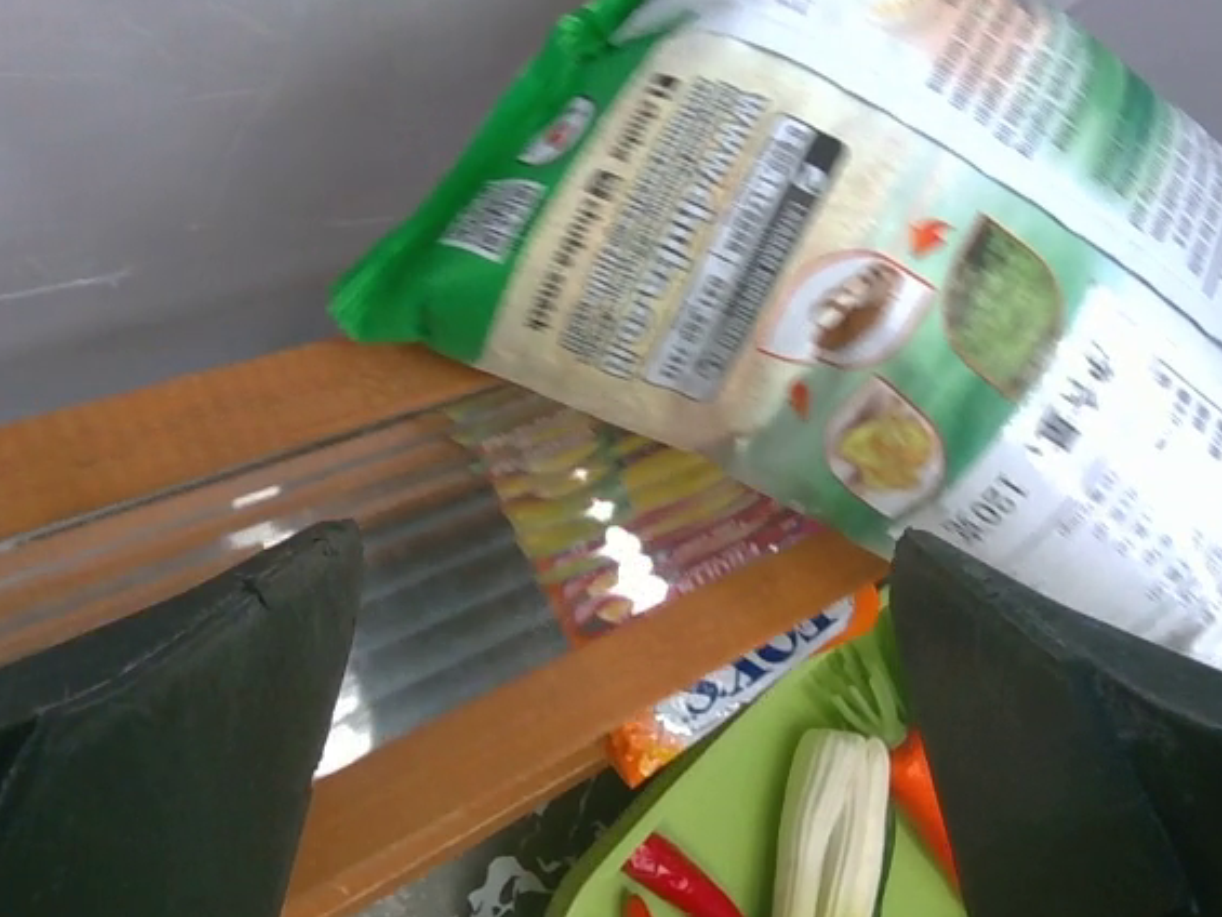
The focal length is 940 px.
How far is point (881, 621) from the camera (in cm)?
58.6
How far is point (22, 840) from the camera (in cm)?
6.9
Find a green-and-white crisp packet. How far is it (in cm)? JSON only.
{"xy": [948, 299], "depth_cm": 17.8}
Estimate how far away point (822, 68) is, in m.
0.182
